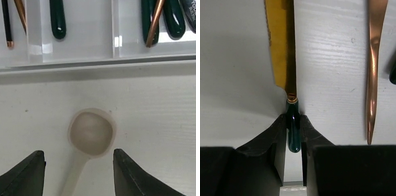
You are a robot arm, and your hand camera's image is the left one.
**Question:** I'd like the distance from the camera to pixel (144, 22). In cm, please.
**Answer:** 24.4 centimetres

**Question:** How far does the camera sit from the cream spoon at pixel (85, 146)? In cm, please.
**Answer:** 25.8 centimetres

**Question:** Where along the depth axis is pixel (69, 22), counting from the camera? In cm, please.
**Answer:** 26.9 centimetres

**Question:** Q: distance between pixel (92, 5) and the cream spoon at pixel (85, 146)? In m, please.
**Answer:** 0.137 metres

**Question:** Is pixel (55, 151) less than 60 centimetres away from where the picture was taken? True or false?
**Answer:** True

